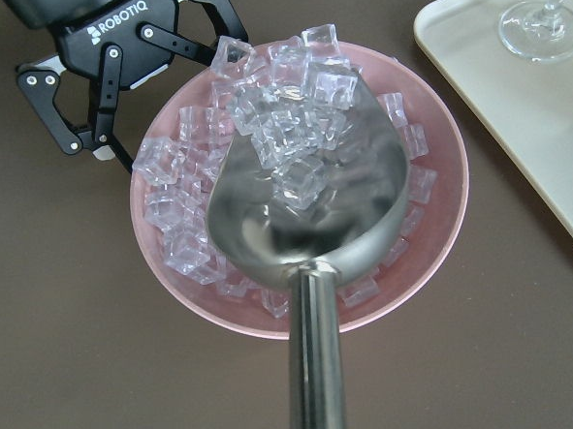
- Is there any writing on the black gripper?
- Yes, the black gripper has white lettering on it.
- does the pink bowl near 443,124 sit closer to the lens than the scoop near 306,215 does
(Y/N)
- N
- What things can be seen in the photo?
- A pink bowl, clear ice-like cubes, a metal scoop, a black robot gripper, a whitish tray and the base of a clear glass are in view on a brown surface.
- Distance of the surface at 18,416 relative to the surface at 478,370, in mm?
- approximately 322 millimetres
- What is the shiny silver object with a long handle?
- It is a metal scoop.
